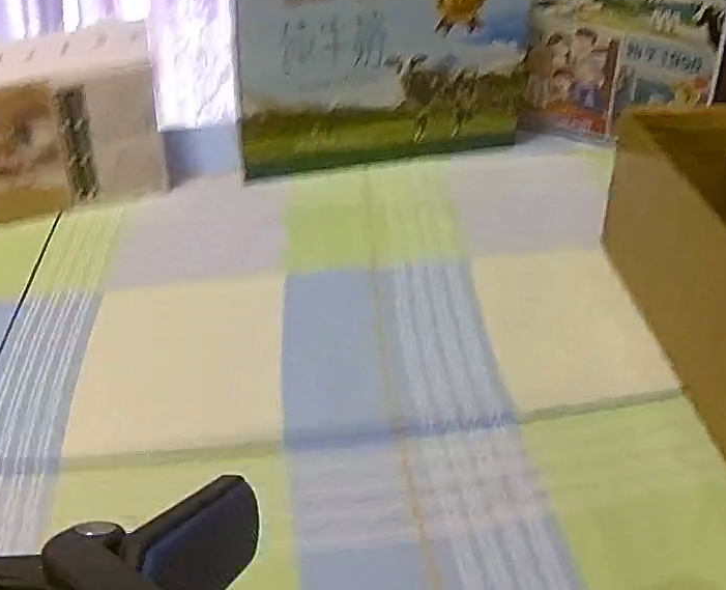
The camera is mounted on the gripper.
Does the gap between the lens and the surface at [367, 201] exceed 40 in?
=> Nope.
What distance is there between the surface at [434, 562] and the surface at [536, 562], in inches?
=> 2.2
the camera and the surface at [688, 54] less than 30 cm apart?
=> Nope.
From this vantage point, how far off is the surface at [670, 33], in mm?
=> 678
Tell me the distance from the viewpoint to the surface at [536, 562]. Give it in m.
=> 0.391
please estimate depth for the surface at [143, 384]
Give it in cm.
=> 51.2
